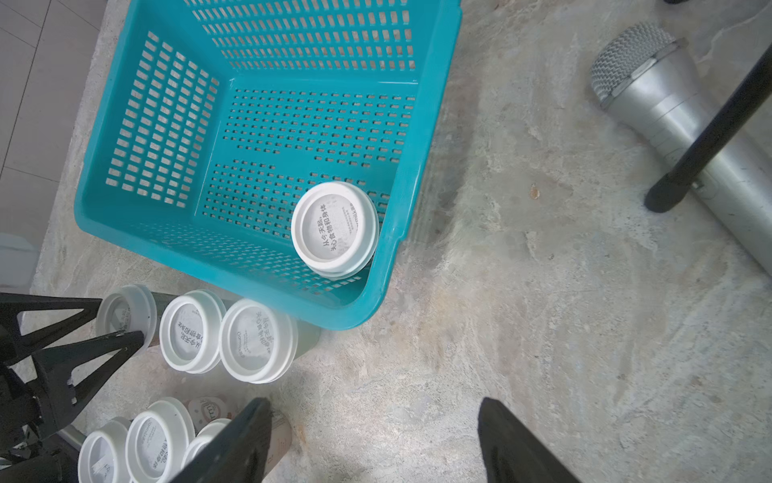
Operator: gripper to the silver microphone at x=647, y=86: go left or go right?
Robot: right
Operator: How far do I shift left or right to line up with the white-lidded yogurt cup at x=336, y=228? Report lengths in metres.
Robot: left by 0.033
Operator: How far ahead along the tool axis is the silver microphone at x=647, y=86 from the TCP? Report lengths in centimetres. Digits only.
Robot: 15.3
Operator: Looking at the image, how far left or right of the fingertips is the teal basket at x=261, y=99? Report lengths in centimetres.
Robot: left by 15.1
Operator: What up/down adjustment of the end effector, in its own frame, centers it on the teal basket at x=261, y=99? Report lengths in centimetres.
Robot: up by 9.9
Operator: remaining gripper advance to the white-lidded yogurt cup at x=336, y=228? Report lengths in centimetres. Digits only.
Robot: 14.1
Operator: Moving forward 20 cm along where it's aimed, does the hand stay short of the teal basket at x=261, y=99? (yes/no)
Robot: yes
